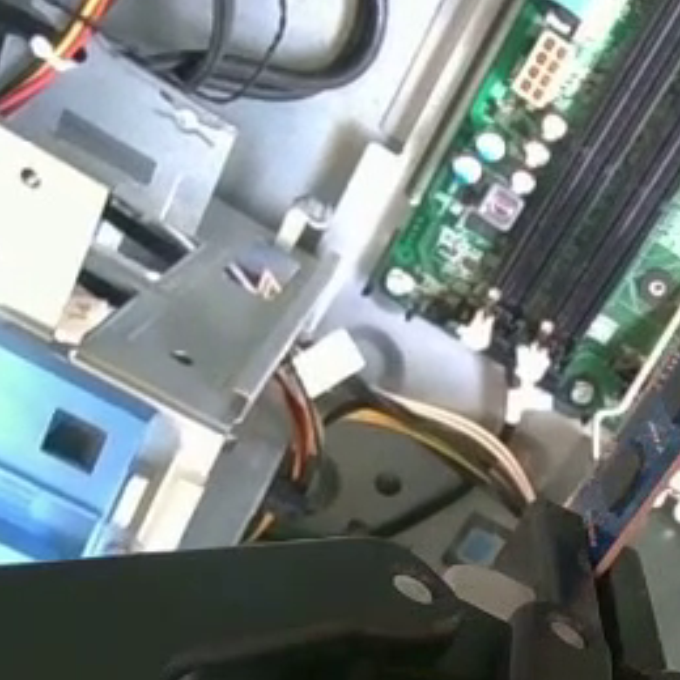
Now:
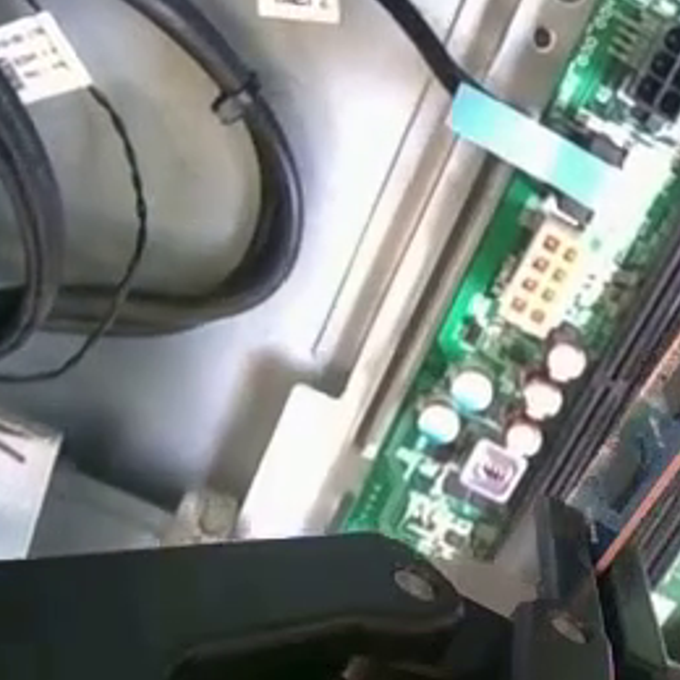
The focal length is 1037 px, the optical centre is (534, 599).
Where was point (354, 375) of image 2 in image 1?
[408, 142]
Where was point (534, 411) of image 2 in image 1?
[531, 162]
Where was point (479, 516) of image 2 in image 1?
[488, 247]
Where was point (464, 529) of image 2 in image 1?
[476, 256]
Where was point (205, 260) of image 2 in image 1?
[314, 52]
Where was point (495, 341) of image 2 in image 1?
[507, 117]
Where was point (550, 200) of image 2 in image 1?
[550, 15]
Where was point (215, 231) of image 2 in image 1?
[323, 32]
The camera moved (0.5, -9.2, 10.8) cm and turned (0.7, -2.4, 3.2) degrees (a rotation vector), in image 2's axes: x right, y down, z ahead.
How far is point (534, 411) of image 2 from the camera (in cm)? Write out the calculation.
Same point in image 1: (531, 162)
Lens distortion: small
Without the rotation = (531, 162) rotated by (-0.7, 2.4, -3.2) degrees = (550, 176)
Disparity in y = 176 - 411 = -235 px
Pixels from centre = 176 - 599 = -423 px
Depth = (focal length * move down - pixels from centre * move ahead) / disparity = (1037 * (-9.2) - (-423) * 10.8) / (-235) = (-9540.4 - (-4568.4)) / (-235) = -4972 / (-235) = 21.2 cm
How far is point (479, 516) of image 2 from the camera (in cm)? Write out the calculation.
Same point in image 1: (488, 247)
Lens distortion: small
Without the rotation = (488, 247) rotated by (-0.7, 2.4, -3.2) degrees = (512, 263)
Disparity in y = 263 - 516 = -253 px
Pixels from centre = 263 - 599 = -336 px
Depth = (focal length * move down - pixels from centre * move ahead) / disparity = (1037 * (-9.2) - (-336) * 10.8) / (-253) = (-9540.4 - (-3628.8)) / (-253) = -5911.6 / (-253) = 23.4 cm
